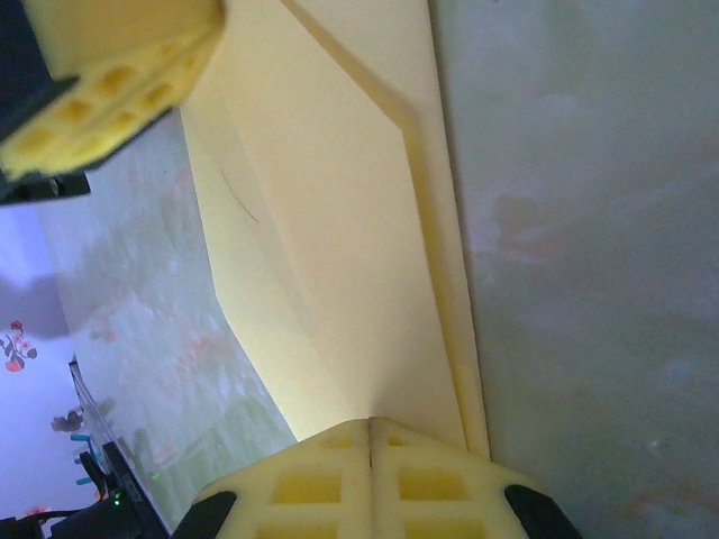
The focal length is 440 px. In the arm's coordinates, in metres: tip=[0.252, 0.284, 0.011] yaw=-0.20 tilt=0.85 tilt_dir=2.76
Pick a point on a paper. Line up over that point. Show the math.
Paper: pixel (338, 225)
Where the gripper would land: (382, 434)
Gap right in the picture ≈ -0.008 m
Gap up in the picture ≈ 0.045 m
Picture right, in the arm's axes = (cos(yaw), sin(yaw)) = (cos(-0.20), sin(-0.20)) = (0.980, -0.199)
Picture up, in the arm's axes = (-sin(yaw), cos(yaw)) = (0.199, 0.980)
Move = gap right × picture right + gap up × picture up = -0.008 × (0.980, -0.199) + 0.045 × (0.199, 0.980) = (0.001, 0.046) m
Target = tip + move = (0.252, 0.284) + (0.001, 0.046) = (0.253, 0.330) m
Length of the move = √(0.001² + 0.046²) = 0.046 m
Lined up already (within 0.02 m)? 0.046 ≥ 0.02, so no
